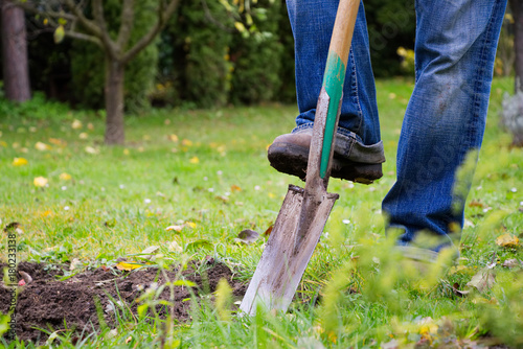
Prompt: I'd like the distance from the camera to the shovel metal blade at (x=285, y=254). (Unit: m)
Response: Depth: 1.731 meters.

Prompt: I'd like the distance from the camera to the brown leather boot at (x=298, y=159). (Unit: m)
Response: Depth: 1.864 meters.

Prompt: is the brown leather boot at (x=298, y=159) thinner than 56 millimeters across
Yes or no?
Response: No

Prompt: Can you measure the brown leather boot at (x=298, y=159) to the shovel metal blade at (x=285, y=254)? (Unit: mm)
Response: About 258 millimeters.

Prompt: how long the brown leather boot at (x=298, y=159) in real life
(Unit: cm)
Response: 28.3 centimeters or so.

